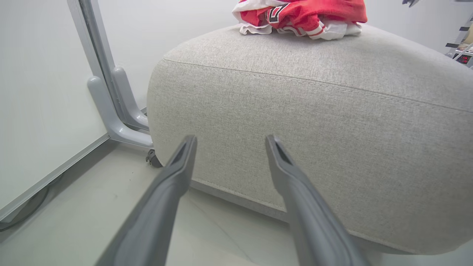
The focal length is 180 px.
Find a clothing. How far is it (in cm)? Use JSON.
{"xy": [306, 13], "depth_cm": 24.9}
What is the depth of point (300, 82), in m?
0.217
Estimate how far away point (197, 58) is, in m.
0.268
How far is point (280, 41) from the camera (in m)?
0.271
